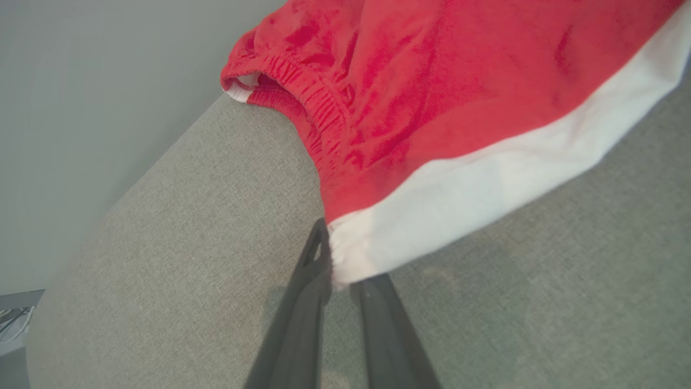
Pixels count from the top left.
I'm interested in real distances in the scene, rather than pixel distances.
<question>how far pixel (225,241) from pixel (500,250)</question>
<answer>18 cm or so.</answer>
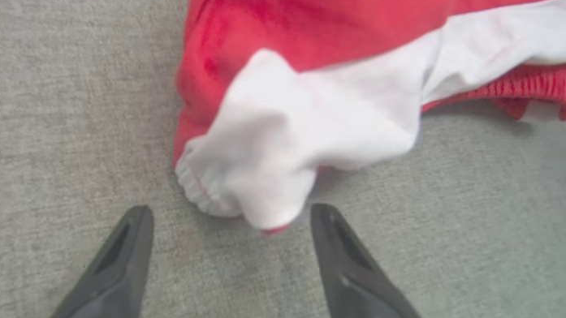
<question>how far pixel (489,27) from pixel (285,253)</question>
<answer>11 cm or so.</answer>
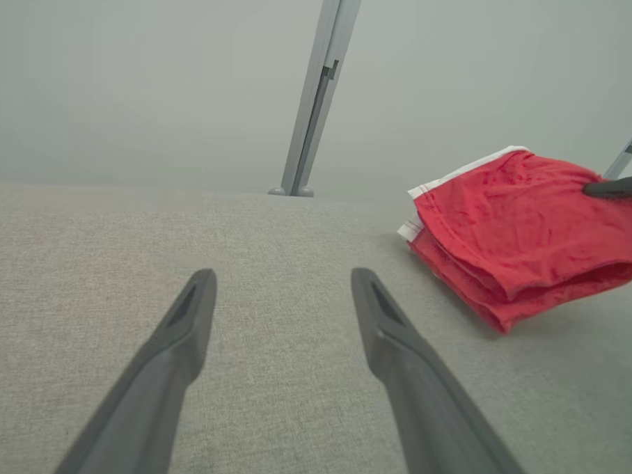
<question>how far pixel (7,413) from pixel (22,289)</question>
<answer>9 cm or so.</answer>
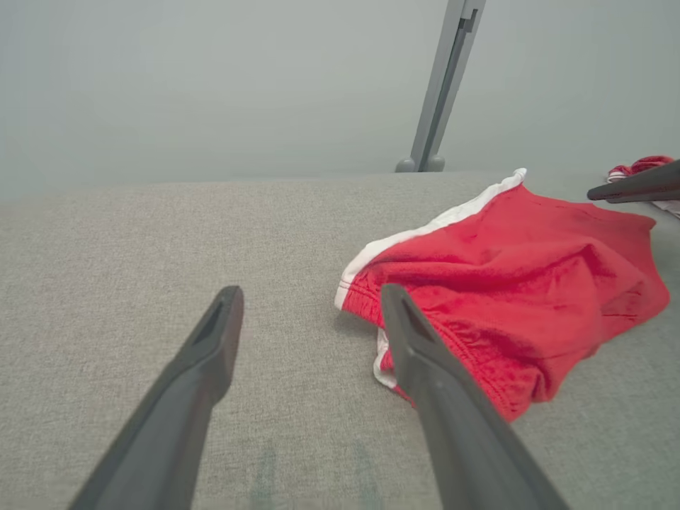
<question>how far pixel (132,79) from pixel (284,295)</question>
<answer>49 cm or so.</answer>
